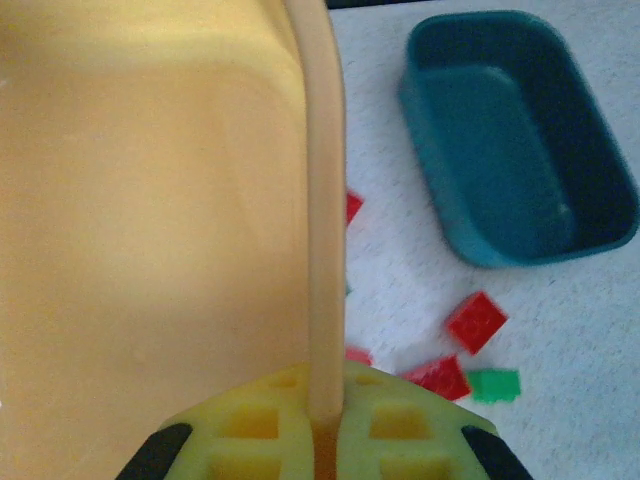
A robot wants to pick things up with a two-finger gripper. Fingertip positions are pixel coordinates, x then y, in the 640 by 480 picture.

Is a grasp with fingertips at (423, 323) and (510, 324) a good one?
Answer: Yes

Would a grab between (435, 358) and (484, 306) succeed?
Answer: No

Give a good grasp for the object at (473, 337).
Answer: [[419, 309], [515, 335]]

